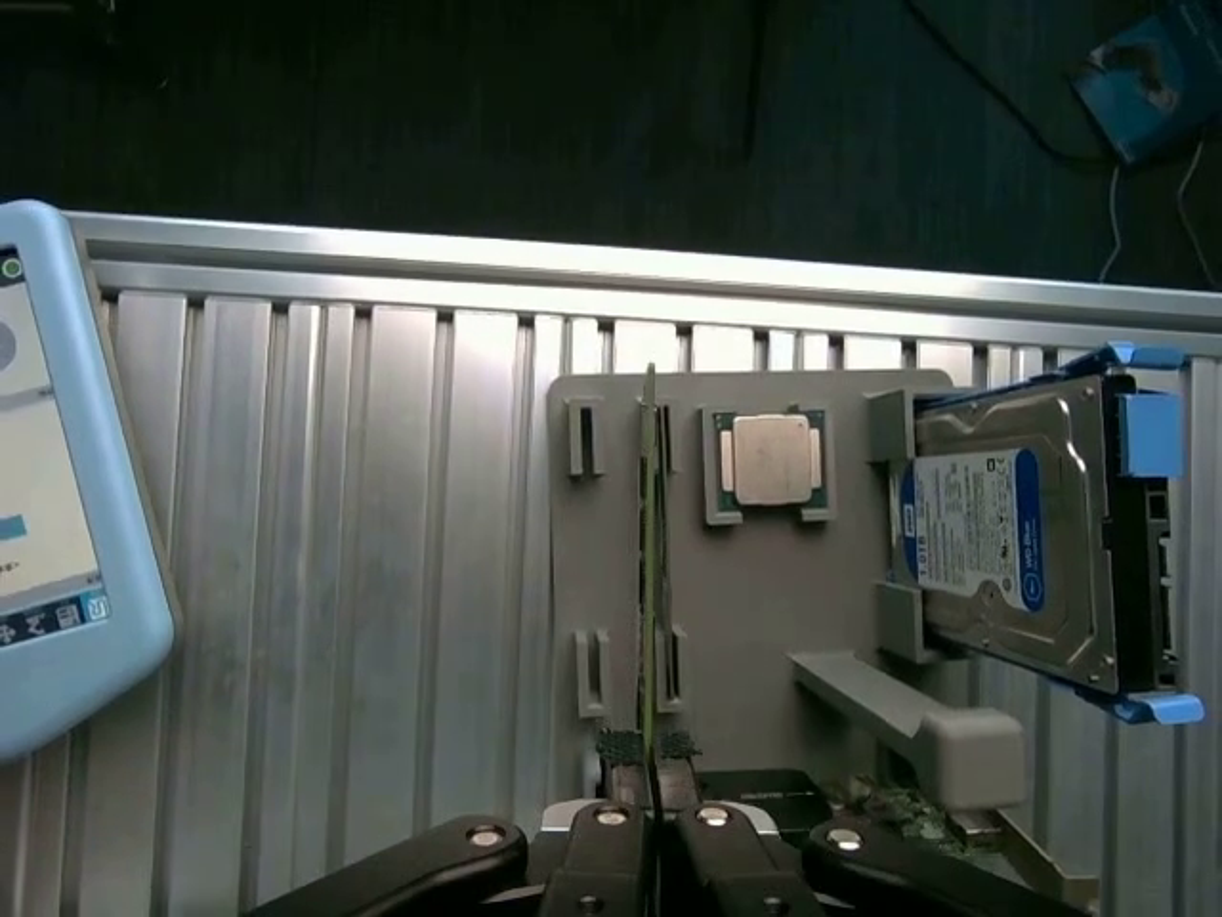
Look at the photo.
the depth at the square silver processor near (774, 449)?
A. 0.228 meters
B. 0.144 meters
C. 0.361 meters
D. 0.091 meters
C
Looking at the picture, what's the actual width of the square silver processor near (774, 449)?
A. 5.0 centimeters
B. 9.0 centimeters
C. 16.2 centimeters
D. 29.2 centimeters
A
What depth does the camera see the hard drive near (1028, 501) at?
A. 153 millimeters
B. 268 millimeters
B
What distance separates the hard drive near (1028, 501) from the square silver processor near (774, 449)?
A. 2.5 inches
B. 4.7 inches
B
